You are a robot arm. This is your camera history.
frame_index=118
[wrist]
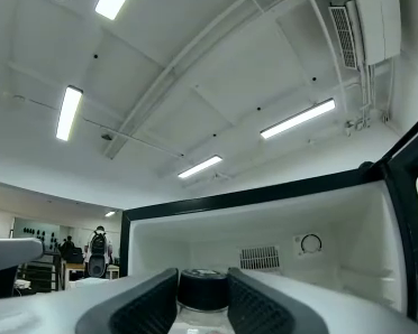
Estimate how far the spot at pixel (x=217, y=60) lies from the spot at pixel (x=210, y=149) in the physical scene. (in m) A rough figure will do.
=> About 2.2 m
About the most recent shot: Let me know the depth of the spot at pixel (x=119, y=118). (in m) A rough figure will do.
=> About 3.1 m
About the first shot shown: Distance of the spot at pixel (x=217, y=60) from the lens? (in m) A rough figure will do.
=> About 2.2 m
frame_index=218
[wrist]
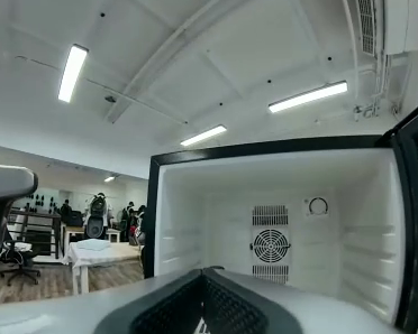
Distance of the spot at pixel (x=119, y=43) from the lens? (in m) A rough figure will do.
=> About 2.2 m
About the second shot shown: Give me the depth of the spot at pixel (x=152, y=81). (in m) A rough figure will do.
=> About 2.8 m
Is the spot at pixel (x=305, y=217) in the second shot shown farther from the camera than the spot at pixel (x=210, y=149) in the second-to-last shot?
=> No
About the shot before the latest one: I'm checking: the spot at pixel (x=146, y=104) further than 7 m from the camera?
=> No
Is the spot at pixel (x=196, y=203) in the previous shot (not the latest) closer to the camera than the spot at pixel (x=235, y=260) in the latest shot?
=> Yes
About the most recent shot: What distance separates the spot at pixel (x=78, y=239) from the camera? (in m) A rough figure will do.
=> About 3.4 m
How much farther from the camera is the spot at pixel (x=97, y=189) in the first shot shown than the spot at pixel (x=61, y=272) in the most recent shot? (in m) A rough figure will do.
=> 1.6 m
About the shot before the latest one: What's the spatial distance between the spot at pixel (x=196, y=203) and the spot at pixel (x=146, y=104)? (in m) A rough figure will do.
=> About 3.1 m
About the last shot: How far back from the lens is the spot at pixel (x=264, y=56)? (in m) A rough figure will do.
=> About 2.5 m
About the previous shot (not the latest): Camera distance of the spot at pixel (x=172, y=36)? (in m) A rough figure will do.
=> About 2.0 m
